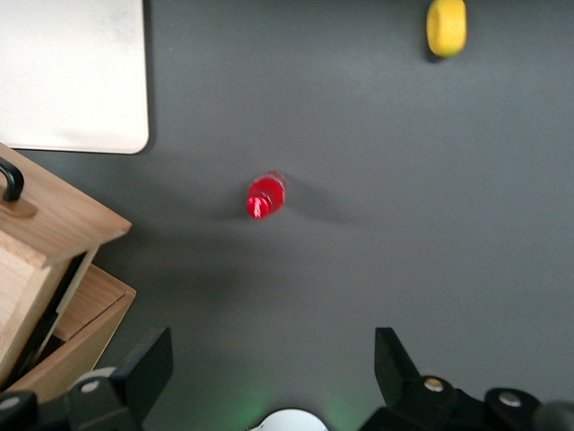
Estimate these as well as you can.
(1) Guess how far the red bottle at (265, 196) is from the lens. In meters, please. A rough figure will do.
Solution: approx. 0.42 m
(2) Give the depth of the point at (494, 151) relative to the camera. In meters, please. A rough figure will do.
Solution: approx. 0.57 m
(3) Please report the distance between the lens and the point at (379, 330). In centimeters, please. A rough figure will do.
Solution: approx. 14 cm
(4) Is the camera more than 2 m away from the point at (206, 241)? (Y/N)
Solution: N
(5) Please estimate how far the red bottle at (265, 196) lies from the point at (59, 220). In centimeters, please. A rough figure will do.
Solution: approx. 22 cm
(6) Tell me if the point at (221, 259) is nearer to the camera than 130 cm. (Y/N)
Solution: Y
